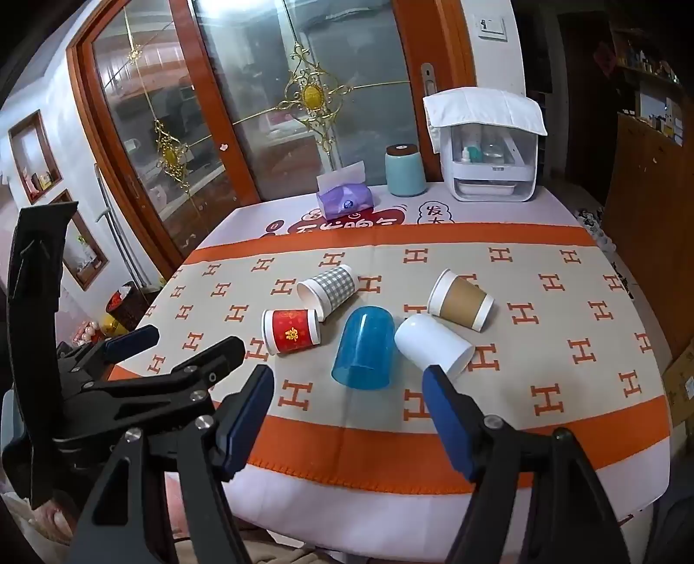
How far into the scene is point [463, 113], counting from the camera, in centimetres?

45 centimetres.

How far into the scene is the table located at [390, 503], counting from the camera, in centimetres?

23 centimetres.

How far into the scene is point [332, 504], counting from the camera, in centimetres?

24 centimetres.

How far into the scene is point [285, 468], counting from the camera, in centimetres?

28 centimetres.

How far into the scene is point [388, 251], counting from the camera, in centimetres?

54 centimetres.

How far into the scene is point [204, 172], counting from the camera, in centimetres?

93 centimetres.

